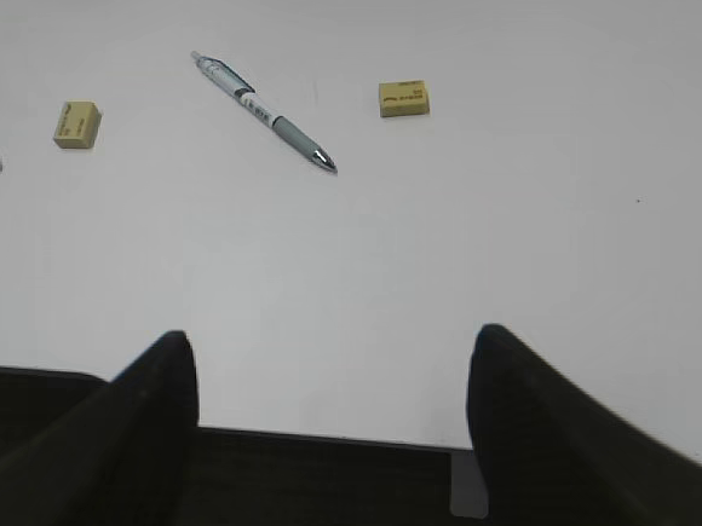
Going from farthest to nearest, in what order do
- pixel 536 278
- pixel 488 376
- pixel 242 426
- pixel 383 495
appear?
pixel 383 495, pixel 536 278, pixel 242 426, pixel 488 376

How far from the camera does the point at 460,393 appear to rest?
0.33 metres

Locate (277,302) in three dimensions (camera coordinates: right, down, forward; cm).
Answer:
(-4.4, 2.4, 35.3)

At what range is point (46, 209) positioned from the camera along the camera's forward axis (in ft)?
1.27

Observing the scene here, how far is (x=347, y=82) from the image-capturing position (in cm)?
42.5

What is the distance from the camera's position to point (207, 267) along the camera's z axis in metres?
0.36

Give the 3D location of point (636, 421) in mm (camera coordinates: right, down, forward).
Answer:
(149, 83, 319)

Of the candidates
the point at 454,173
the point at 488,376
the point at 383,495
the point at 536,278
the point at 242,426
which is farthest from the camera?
the point at 383,495

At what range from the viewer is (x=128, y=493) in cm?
8.6

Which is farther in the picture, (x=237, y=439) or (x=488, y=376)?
(x=237, y=439)

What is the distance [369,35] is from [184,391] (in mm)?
388

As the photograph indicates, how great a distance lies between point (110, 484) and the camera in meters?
0.08

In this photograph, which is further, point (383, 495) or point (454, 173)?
point (383, 495)

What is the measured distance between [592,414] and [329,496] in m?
0.96

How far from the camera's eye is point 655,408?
12.66 inches

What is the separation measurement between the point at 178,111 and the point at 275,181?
9.4 centimetres

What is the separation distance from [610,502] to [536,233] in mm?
315

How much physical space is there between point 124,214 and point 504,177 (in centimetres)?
24.7

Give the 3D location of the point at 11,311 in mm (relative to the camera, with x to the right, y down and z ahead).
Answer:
(-204, 29, 356)

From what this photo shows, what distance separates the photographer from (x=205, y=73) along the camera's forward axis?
1.411 feet

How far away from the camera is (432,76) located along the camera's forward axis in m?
0.42

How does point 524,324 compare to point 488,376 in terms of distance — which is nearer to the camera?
point 488,376

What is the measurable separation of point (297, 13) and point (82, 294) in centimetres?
26.2
